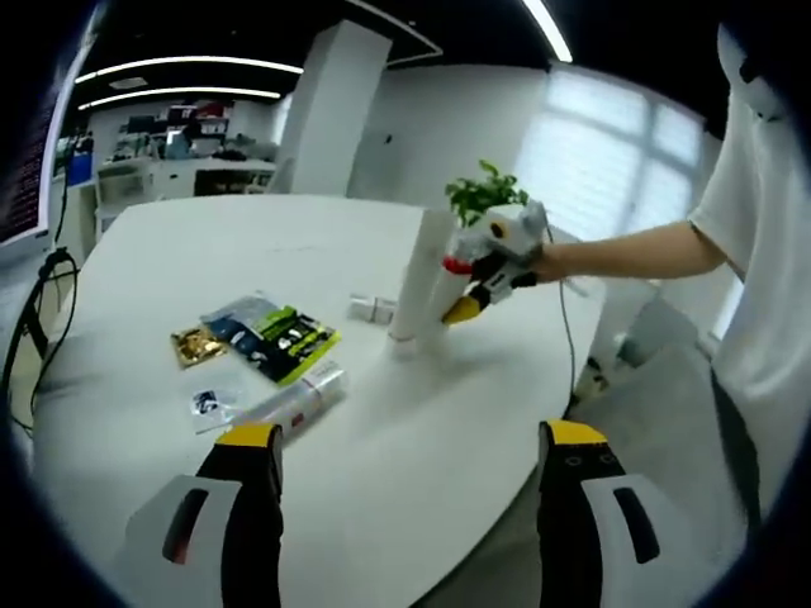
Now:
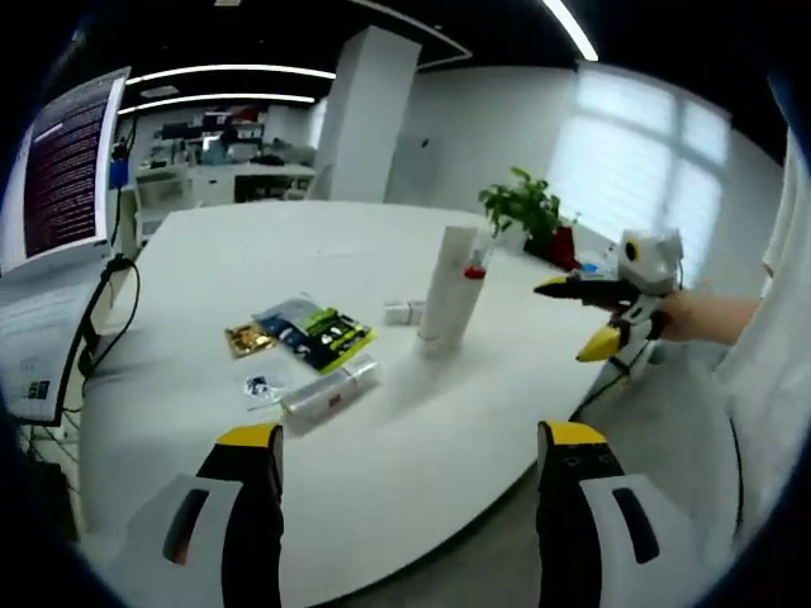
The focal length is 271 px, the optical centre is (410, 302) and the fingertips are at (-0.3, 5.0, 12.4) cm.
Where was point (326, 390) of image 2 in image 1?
[287, 406]
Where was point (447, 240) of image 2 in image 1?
[425, 227]
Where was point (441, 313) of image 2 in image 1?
[416, 309]
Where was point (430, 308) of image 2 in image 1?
[403, 303]
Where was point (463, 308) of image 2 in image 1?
[439, 303]
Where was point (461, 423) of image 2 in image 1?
[446, 437]
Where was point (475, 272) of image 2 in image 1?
[454, 264]
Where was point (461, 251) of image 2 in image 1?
[440, 240]
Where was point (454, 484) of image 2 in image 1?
[446, 509]
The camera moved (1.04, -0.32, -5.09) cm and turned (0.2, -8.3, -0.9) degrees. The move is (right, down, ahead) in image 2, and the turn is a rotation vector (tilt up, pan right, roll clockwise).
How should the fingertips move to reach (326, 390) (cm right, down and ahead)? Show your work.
Same point in image 1: (287, 406)
Lens distortion: too large to triangulate
Depth by eye: about 26.0 cm
Right of the camera: about -8.7 cm
Down from the camera: about 9.0 cm
Offset = (right, down, depth) - fingertips = (-8.7, 9.0, 26.0) - (-0.3, 5.0, 12.4) = (-8.4, 4.0, 13.6) cm
Between the fingers? no
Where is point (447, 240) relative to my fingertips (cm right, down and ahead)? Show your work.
Same point in image 1: (425, 227)
Lens distortion: small
Corrected for the turn = (425, 227) rotated by (-0.2, 8.3, 0.9) degrees = (466, 227)
Disparity in x = 466 - 447 = 19 px
Pixels from centre = 466 - 410 = 56 px
Depth = (focal length * move right - pixels from centre * move ahead) / disparity = (271 * 1.04 - 56 * (-5.09)) / 19 = (281.84 - (-285.04)) / 19 = 566.88 / 19 = 29.8 cm
Right of the camera: about 4.2 cm
Down from the camera: about -7.1 cm
Offset = (right, down, depth) - fingertips = (4.2, -7.1, 29.8) - (-0.3, 5.0, 12.4) = (4.5, -12.1, 17.4) cm
Between the fingers? no
